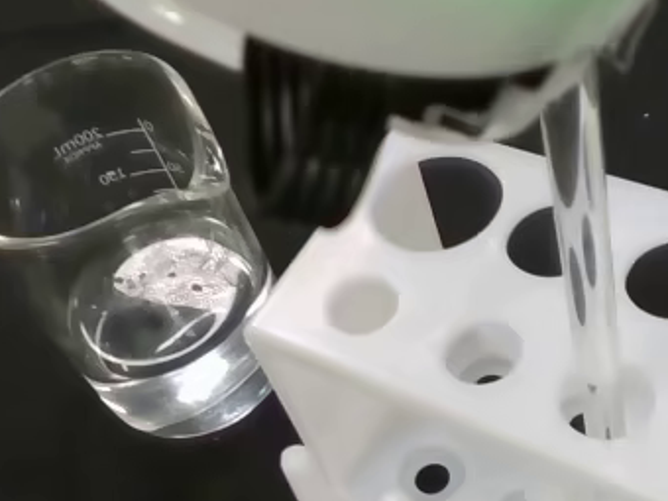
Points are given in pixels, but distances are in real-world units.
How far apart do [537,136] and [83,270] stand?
6.72 inches

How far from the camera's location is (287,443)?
35.3 cm

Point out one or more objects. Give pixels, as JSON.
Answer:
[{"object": "thin clear glass rod", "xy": [588, 258]}]

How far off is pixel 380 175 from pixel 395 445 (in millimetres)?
82

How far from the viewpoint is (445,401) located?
0.809 ft

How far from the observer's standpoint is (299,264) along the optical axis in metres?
0.276

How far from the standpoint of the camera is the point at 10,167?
33.4cm

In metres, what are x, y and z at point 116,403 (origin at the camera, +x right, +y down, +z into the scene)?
(-0.065, 0.046, 0.358)

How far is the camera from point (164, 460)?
1.181 feet

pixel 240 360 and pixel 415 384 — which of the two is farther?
pixel 240 360

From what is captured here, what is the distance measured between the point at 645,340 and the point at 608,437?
0.021m

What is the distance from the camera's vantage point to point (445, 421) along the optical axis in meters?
0.249

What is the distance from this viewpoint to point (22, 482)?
368 millimetres

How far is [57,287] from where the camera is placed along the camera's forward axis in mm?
308

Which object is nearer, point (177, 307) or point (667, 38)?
point (177, 307)

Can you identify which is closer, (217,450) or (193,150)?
(193,150)

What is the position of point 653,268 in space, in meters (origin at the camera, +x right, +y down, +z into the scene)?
(0.069, 0.004, 0.260)

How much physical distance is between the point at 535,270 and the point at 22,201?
0.488 ft
